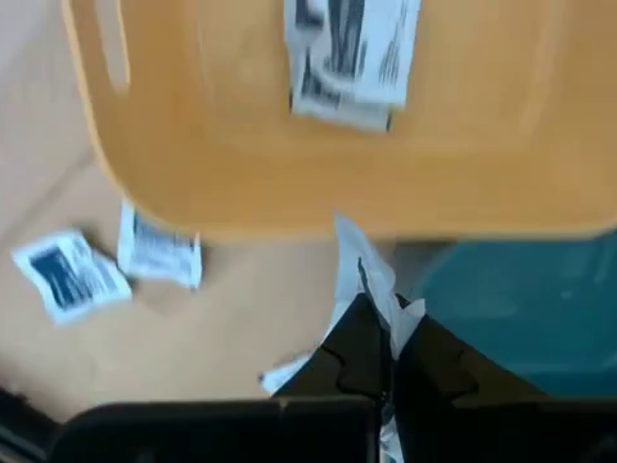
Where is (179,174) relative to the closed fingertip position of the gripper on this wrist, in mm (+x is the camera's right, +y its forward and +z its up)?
(-70, 64, 43)

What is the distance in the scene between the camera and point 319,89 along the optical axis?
19.2cm

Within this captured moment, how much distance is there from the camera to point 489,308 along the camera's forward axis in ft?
0.820

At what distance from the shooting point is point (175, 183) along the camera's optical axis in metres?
0.166

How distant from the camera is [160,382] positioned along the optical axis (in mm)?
271

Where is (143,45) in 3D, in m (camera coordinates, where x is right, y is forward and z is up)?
(-0.060, 0.157, 0.068)

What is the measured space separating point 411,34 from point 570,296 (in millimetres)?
186

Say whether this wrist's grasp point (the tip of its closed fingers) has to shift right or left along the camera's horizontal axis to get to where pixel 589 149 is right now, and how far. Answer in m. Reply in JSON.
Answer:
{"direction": "right", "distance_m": 0.107}

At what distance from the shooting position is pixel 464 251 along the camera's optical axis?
23.4 centimetres

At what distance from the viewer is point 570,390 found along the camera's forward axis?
0.265 m

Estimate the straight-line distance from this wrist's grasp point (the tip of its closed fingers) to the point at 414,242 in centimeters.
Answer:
12.7

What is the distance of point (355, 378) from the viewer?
0.063 m

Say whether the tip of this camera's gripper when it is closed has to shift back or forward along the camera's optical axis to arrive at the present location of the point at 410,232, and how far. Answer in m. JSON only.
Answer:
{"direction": "forward", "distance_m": 0.038}

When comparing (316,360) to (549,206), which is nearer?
(316,360)

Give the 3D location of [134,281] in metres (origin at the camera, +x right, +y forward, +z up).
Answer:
(-0.098, 0.241, -0.028)

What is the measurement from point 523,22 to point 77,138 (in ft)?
0.720

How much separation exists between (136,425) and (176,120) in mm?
168

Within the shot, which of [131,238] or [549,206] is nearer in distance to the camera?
[549,206]

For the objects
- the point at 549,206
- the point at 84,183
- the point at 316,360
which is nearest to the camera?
the point at 316,360

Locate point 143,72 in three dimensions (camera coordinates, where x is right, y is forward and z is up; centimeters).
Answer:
(-6.0, 15.7, 5.8)

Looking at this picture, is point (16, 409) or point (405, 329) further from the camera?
point (16, 409)

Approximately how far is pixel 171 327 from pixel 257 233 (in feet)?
0.454

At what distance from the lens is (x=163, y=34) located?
17.4 centimetres

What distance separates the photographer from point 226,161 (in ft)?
0.675

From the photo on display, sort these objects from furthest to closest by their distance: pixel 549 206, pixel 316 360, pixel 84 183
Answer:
pixel 84 183 → pixel 549 206 → pixel 316 360

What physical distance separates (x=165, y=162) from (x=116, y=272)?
99mm

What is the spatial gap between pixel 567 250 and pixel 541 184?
2.92 inches
